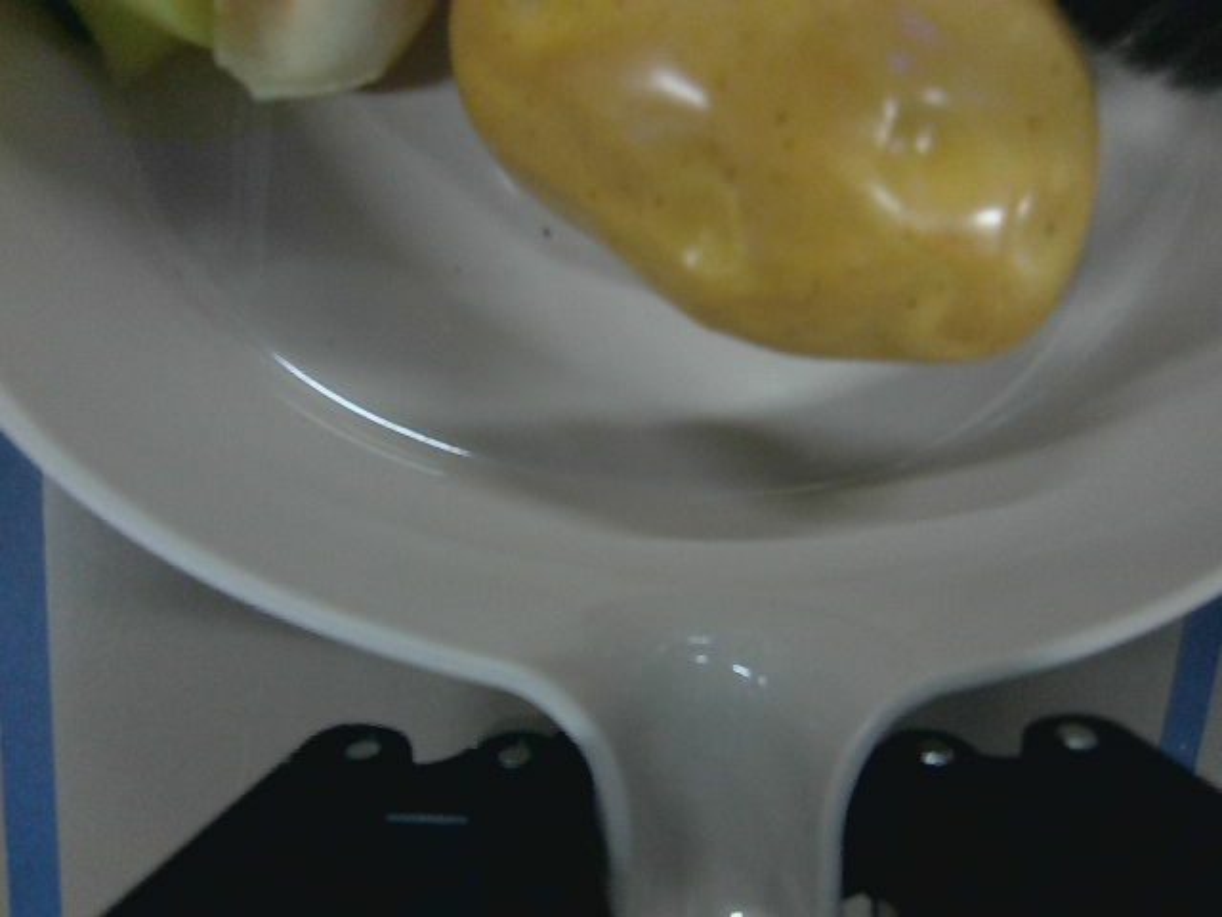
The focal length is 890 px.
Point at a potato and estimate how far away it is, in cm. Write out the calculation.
Pixel: (800, 174)
Edge pixels: (520, 180), (1096, 180)
Apparent size = 1096 - 520 = 576 px
True size: about 8.3 cm
Distance from the camera = focal length * true size / apparent size = 890 * 8.3 / 576 = 12.8 cm
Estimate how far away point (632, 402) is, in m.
0.166
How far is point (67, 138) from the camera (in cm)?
13.6
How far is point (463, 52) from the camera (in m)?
0.128
